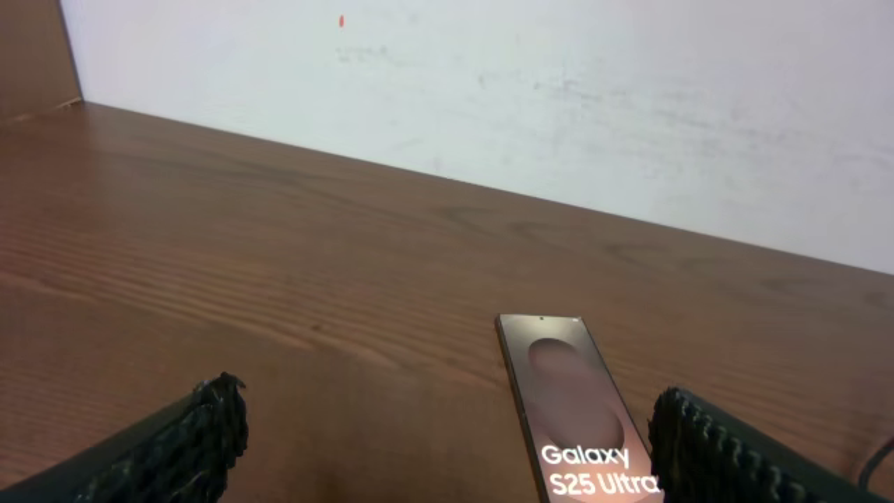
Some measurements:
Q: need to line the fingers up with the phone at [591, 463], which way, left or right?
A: right
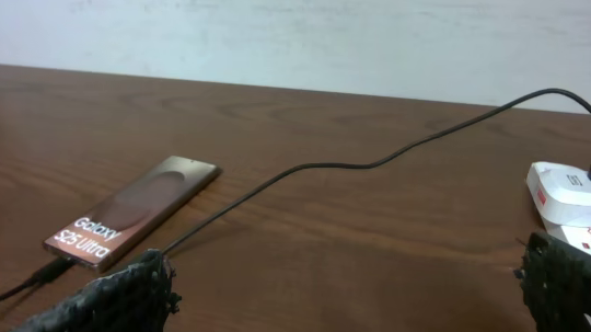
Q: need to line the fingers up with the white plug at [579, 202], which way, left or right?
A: right
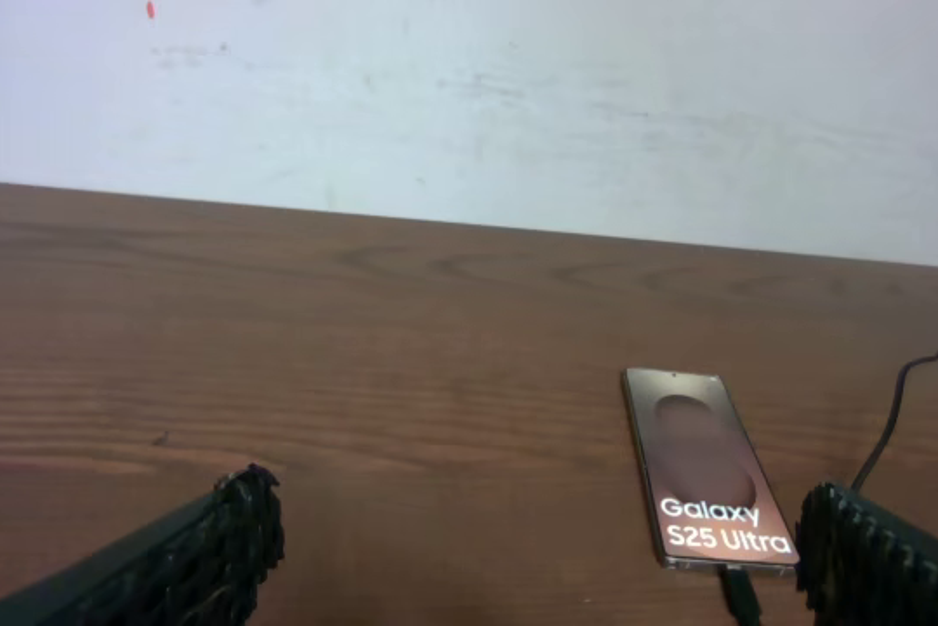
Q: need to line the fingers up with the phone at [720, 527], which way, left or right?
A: right
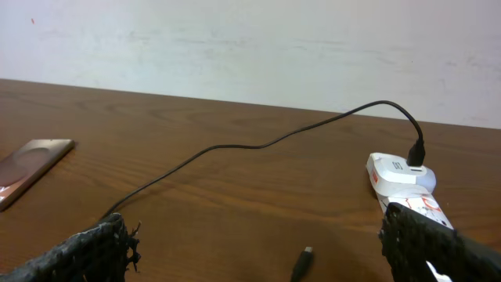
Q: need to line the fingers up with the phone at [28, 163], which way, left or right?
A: left
